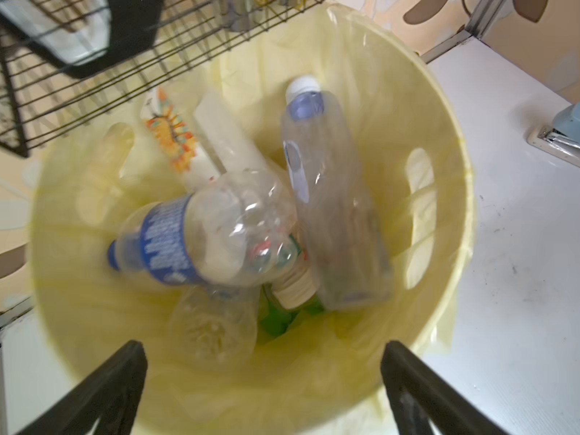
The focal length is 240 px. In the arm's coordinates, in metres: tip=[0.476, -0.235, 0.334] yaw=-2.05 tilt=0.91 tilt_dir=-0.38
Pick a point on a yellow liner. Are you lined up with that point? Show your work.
Yellow liner: at (86, 301)
Going straight down, the gripper lands at: (290, 341)
Gap right in the image: about -0.123 m
Gap up in the image: about 0.026 m
Image right, in the arm's axes = (cos(yaw), sin(yaw)) = (cos(-2.05), sin(-2.05)) = (-0.461, -0.887)
Image up, in the arm's axes = (-sin(yaw), cos(yaw)) = (0.887, -0.461)
Move = gap right * image right + gap up * image up = -0.123 * (-0.461, -0.887) + 0.026 * (0.887, -0.461) = (0.080, 0.097) m
Target = tip + move = (0.476, -0.235) + (0.080, 0.097) = (0.556, -0.138) m
Length of the move = sqrt(0.080^2 + 0.097^2) = 0.126 m
Lined up (within 0.02 m)? 0.126 >= 0.02, so no
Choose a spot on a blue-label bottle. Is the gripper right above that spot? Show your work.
Blue-label bottle: at (188, 241)
Going straight down, the gripper lands at: (290, 341)
Gap right in the image: about -0.048 m
Gap up in the image: about 0.054 m
Image right, in the arm's axes = (cos(yaw), sin(yaw)) = (cos(-2.05), sin(-2.05)) = (-0.461, -0.887)
Image up, in the arm's axes = (-sin(yaw), cos(yaw)) = (0.887, -0.461)
Move = gap right * image right + gap up * image up = -0.048 * (-0.461, -0.887) + 0.054 * (0.887, -0.461) = (0.070, 0.018) m
Target = tip + move = (0.476, -0.235) + (0.070, 0.018) = (0.546, -0.217) m
Length of the move = sqrt(0.070^2 + 0.018^2) = 0.072 m
Lined up (within 0.02 m)? 0.072 >= 0.02, so no
